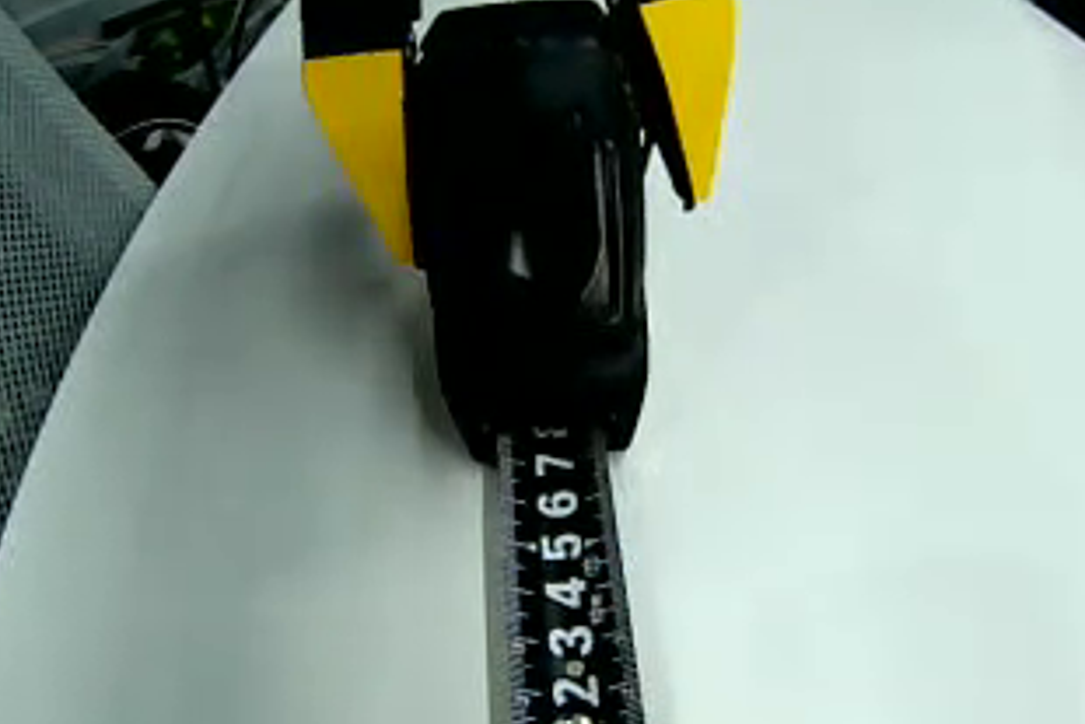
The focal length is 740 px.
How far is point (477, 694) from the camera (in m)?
0.137
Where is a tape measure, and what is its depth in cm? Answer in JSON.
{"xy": [575, 694], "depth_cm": 12.3}
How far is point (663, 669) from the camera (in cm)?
13.9
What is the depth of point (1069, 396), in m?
0.179
